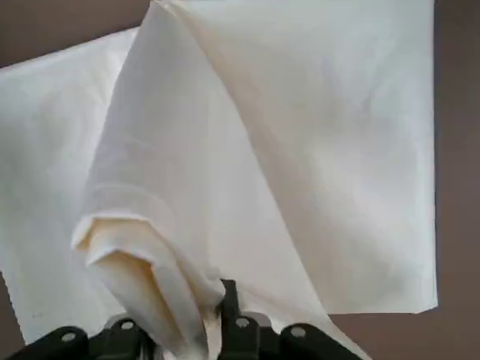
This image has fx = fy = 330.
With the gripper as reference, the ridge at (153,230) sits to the left.
